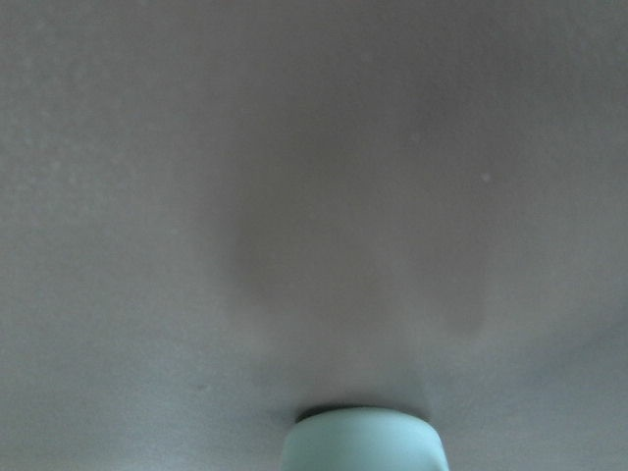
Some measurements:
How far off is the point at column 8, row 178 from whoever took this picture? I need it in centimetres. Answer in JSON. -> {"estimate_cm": 7.6}
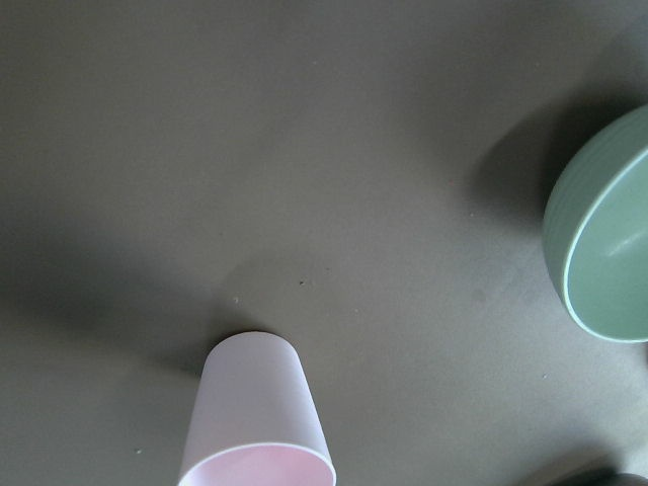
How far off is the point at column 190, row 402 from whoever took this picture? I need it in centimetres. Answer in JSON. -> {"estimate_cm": 30.1}
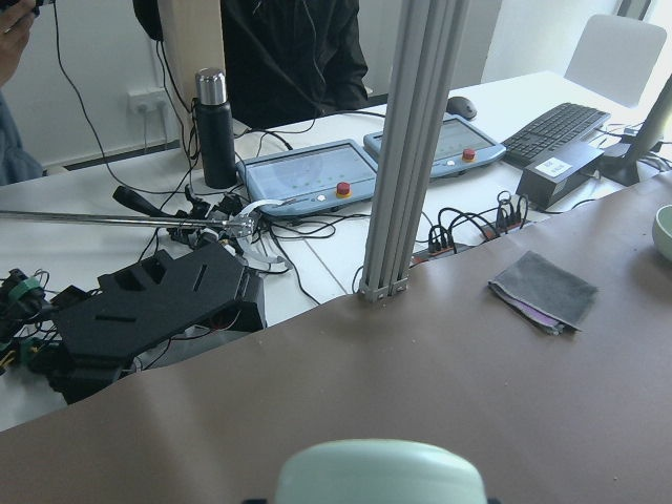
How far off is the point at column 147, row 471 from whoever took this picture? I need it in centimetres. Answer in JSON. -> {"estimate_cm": 50.1}
